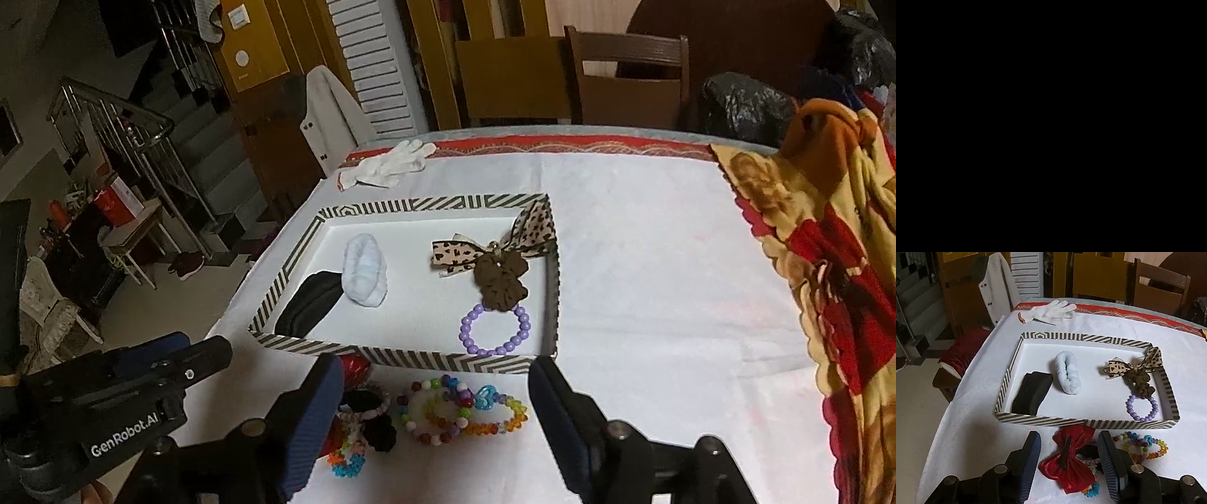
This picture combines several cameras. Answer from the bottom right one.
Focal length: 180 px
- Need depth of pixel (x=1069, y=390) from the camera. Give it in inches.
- roughly 12.6 in
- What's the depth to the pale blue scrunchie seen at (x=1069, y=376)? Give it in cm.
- roughly 31.9 cm
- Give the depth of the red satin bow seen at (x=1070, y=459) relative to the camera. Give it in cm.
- roughly 23.2 cm
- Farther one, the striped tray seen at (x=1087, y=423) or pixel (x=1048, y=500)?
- the striped tray seen at (x=1087, y=423)
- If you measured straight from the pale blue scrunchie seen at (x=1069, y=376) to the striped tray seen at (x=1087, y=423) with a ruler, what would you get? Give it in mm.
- roughly 92 mm
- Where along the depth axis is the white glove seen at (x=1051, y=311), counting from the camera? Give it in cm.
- roughly 54.9 cm
